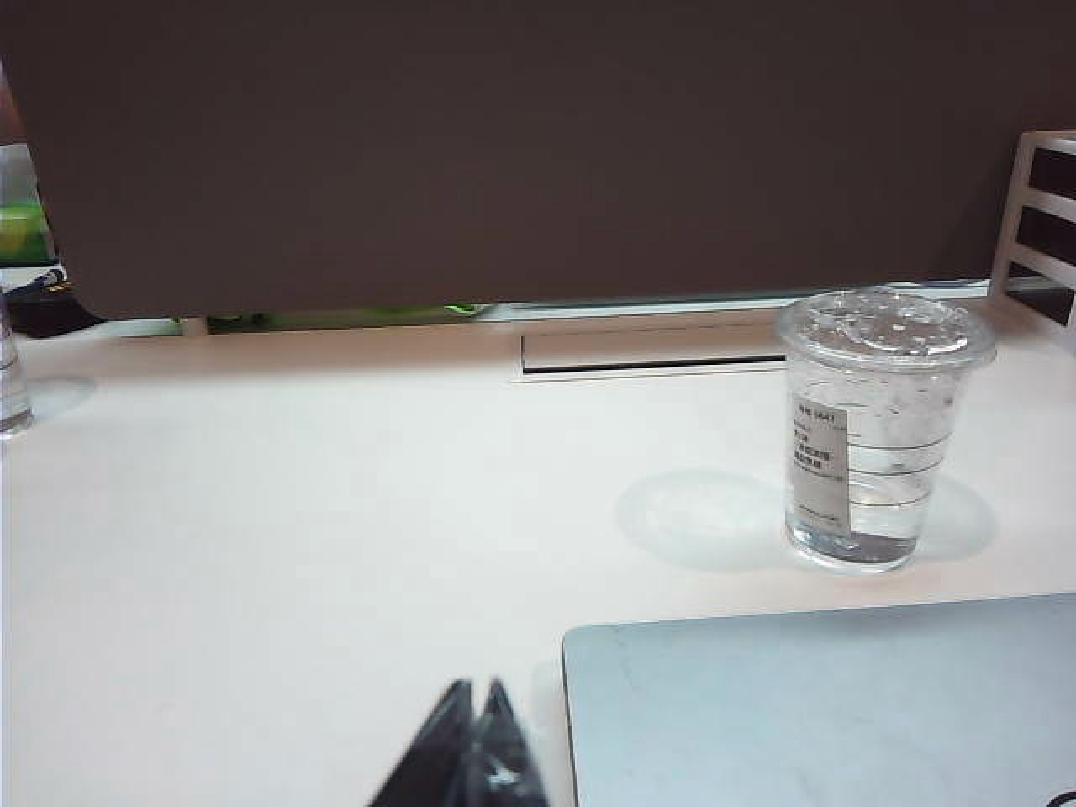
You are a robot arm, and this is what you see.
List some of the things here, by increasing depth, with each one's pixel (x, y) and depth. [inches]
clear plastic cup: [876, 379]; 12.8 in
clear plastic cup: [15, 411]; 22.0 in
dark brown panel: [224, 155]; 25.7 in

